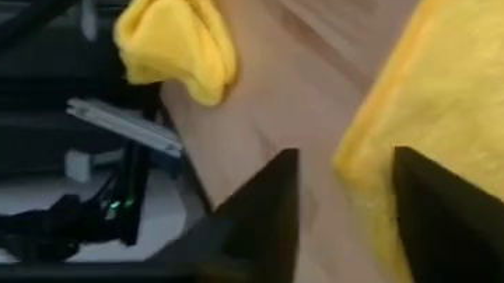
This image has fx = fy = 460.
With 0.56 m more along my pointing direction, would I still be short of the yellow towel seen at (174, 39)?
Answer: no
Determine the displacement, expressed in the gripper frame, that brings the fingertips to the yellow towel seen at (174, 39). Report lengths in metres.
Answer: You'd move 0.130 m to the left, 0.045 m down and 0.299 m forward.
